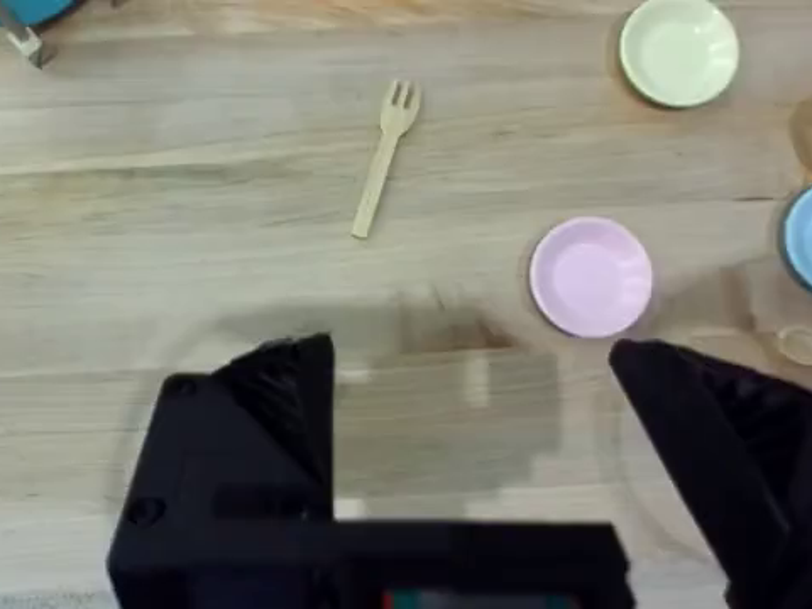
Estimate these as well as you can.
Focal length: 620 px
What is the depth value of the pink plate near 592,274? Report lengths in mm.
The camera is 405 mm from the pink plate near 592,274.
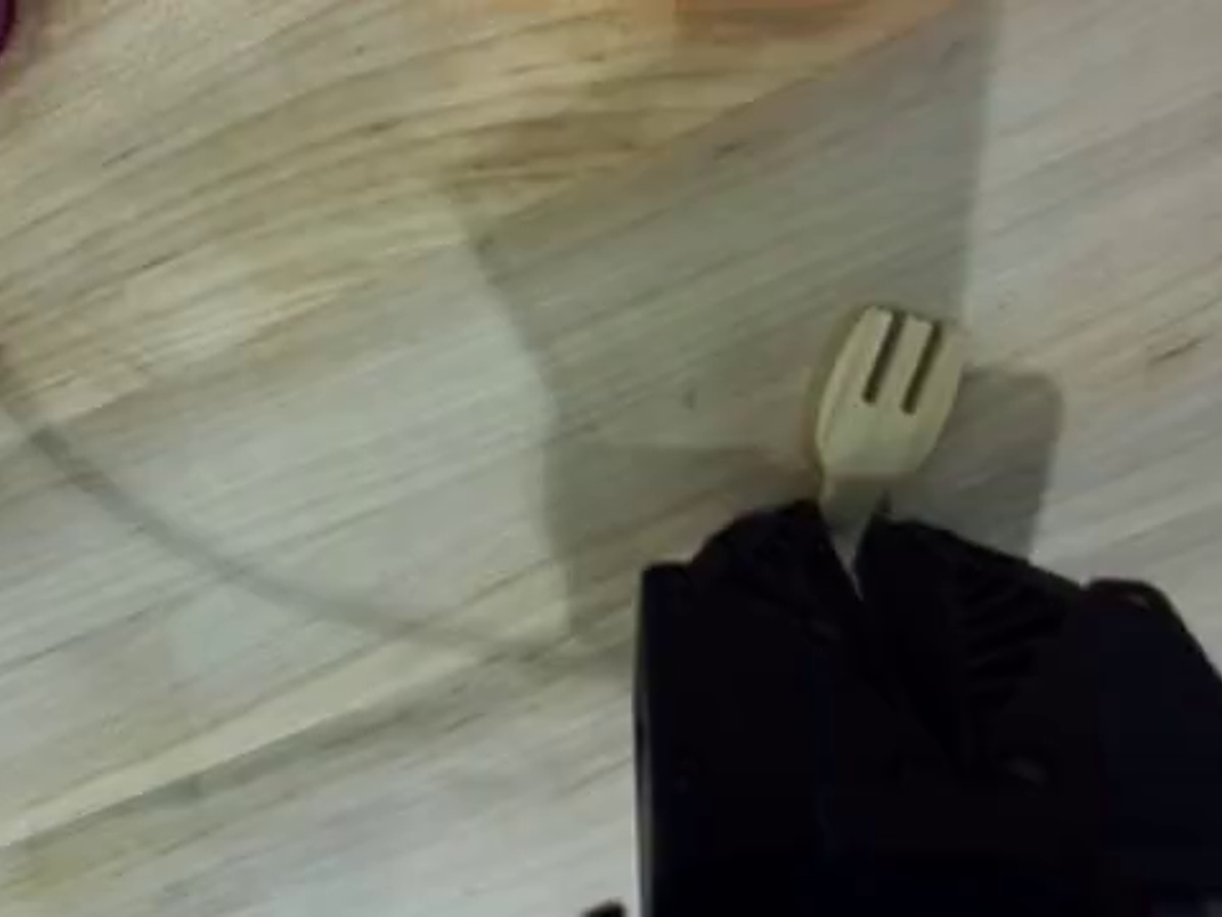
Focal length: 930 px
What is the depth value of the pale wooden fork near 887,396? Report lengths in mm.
The camera is 201 mm from the pale wooden fork near 887,396.
